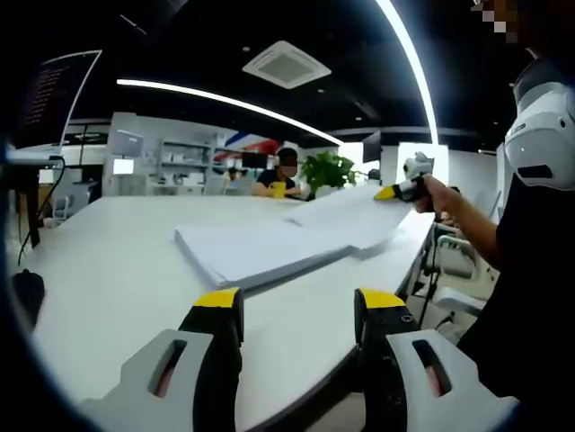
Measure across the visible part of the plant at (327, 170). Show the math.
Real size ≈ 25.4 cm
Edge pixels: (306, 176), (353, 164)
Size in pixels = √((353 − 306)² + (176 − 164)²) = 49 px
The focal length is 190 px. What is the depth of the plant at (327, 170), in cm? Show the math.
Depth = focal length × real size / size in pixels = 190 × 25.4 / 49 = 98.5 cm
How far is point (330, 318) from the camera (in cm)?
15.0
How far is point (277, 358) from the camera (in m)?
0.099
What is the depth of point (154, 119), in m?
3.572
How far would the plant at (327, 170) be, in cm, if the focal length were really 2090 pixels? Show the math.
Depth = focal length × real size / size in pixels = 2090 × 25.4 / 49 = 1083.4 cm
